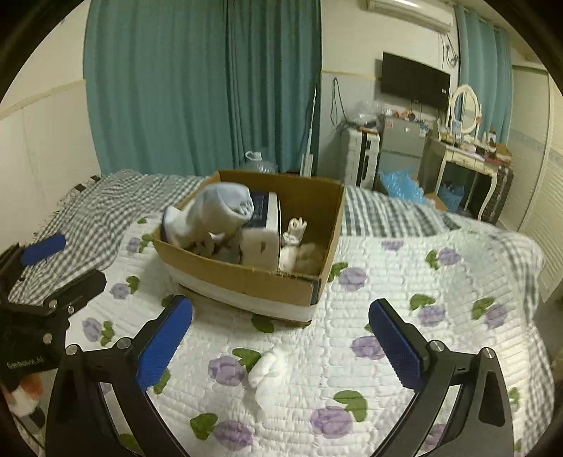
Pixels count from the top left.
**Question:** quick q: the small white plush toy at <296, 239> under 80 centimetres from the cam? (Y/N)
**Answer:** Y

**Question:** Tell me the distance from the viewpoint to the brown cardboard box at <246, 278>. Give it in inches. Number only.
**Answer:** 8.4

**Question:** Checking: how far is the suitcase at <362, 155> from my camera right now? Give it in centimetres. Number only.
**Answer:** 157.1

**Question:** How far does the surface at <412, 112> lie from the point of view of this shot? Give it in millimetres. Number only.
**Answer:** 1535

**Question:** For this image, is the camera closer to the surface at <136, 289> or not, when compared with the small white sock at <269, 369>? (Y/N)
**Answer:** N

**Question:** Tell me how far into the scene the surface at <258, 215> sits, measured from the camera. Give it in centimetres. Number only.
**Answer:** 27.5

